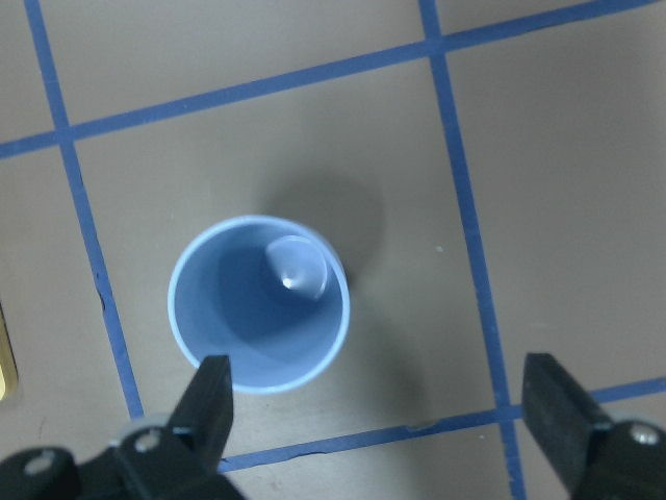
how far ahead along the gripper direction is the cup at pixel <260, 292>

approx. 14.4 centimetres

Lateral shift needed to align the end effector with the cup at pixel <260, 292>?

6.6 centimetres left

